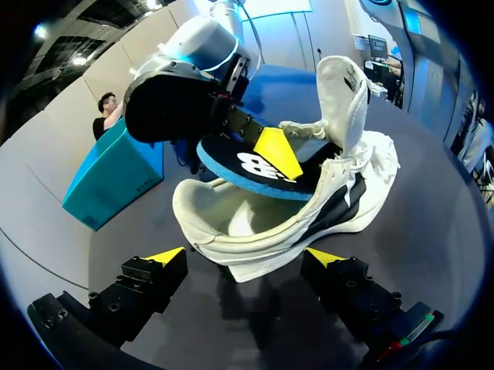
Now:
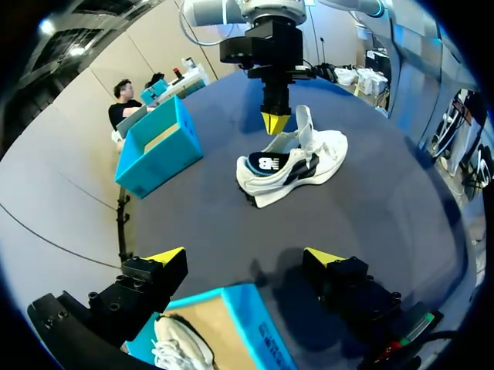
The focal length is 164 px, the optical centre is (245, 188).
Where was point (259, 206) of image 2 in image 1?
[239, 280]
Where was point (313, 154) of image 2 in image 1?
[358, 174]
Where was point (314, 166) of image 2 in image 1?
[357, 198]
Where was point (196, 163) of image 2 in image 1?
[154, 188]
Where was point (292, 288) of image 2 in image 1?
out of view
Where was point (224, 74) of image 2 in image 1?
hidden
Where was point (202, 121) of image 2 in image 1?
hidden
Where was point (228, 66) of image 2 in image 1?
hidden
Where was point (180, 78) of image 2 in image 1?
hidden
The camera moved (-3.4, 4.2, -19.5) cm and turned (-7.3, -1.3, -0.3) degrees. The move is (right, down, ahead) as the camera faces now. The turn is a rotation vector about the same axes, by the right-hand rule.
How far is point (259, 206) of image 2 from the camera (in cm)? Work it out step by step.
Same point in image 1: (239, 280)
Lens distortion: too large to triangulate
Depth ≈ 36.7 cm
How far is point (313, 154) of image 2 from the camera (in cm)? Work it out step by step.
Same point in image 1: (358, 174)
Lens distortion: too large to triangulate
Depth ≈ 31.7 cm
